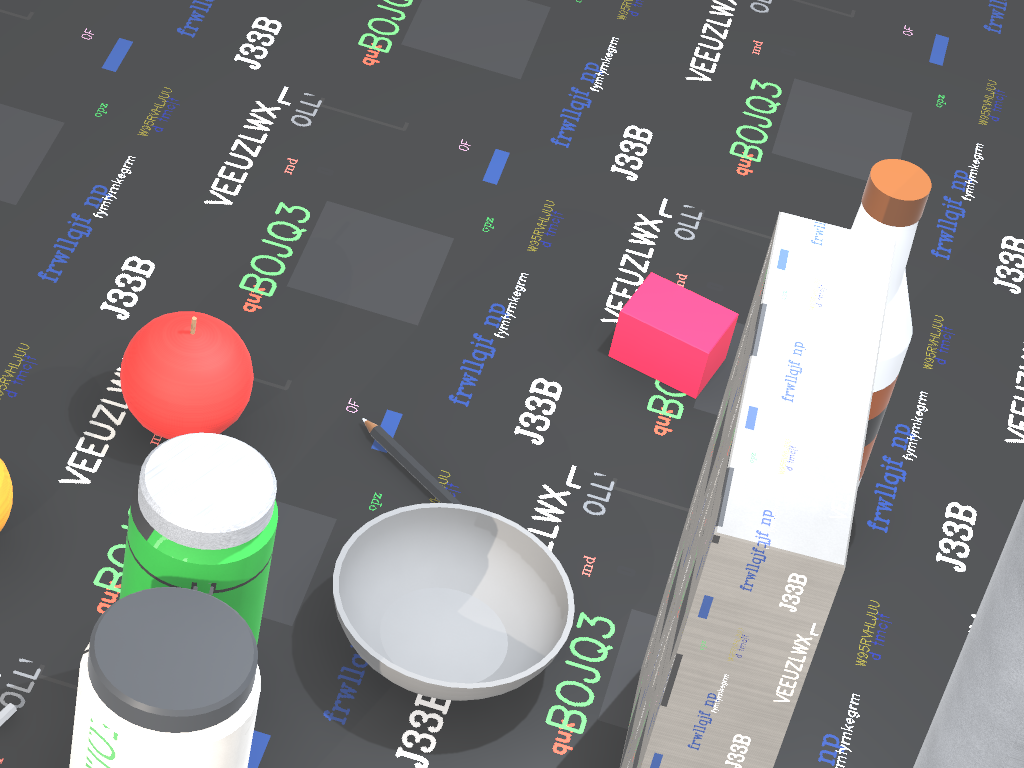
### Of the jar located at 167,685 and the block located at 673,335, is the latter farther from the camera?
yes

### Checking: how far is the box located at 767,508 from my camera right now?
1.18 metres

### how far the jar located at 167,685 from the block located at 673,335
0.45 metres

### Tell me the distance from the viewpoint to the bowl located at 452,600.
1.53 metres

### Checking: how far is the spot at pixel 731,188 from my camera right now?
1.80 metres

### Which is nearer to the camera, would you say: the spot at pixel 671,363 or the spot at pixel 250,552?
the spot at pixel 250,552

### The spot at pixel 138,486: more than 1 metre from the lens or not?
yes

